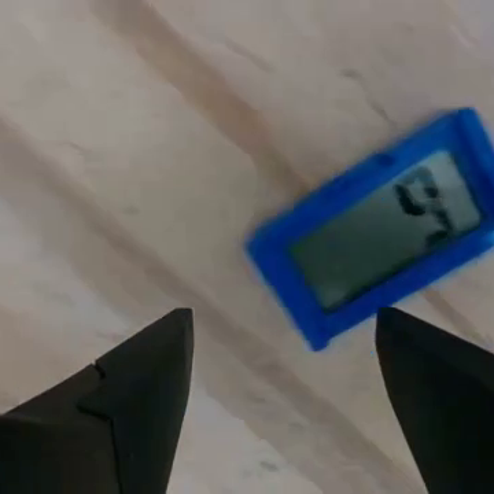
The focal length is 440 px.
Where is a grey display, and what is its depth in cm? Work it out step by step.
Position in the image: (420, 212)
Endpoints: (305, 277), (465, 184)
Span in pixels = √((465 − 305)² + (277 − 184)²) = 185 px
True span ≈ 4.6 cm
Distance from the camera = focal length × true span ÷ span in pixels = 440 × 4.6 ÷ 185 = 10.9 cm
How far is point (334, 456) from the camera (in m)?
0.14
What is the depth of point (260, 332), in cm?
13.0
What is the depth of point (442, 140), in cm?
10.6
